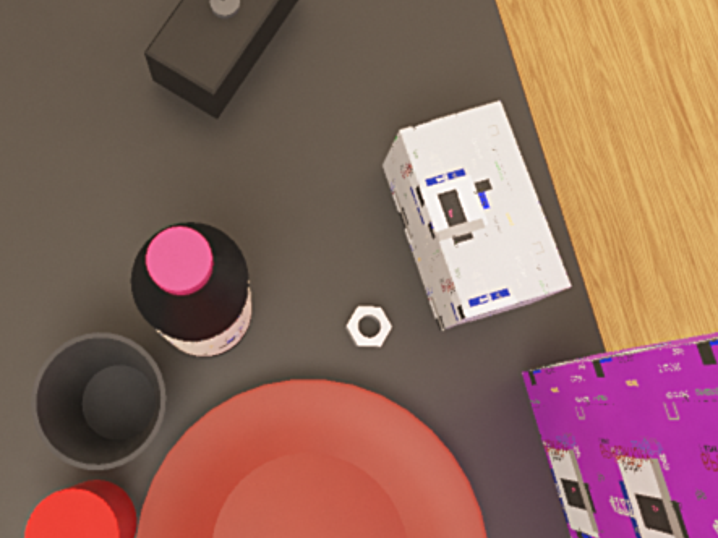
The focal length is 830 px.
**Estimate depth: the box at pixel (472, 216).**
About 20.6 in from the camera.

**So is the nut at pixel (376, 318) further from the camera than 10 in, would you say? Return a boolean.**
True

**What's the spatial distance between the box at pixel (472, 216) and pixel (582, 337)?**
I get 5.3 in.

